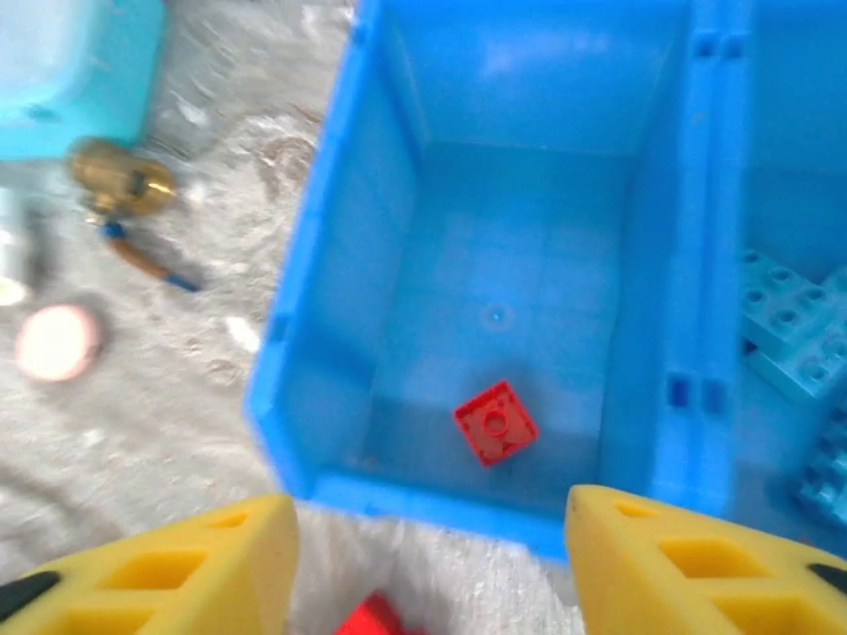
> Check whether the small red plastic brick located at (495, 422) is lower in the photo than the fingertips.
No.
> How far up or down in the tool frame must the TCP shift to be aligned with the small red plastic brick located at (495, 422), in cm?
It's 8.8 centimeters down.
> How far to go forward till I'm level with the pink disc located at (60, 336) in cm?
That'd be 21.6 centimeters.
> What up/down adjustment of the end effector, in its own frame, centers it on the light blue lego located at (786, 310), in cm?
It's 2.2 centimeters down in the gripper's frame.
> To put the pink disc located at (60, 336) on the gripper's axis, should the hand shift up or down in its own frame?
Move down.
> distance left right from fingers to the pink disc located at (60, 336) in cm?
Should be 22.8 centimeters to the left.
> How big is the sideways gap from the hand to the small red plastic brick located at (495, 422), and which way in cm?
It comes to 3.5 centimeters to the right.
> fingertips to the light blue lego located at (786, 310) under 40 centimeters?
Yes.
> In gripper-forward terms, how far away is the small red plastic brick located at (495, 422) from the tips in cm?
Approx. 14.5 centimeters.
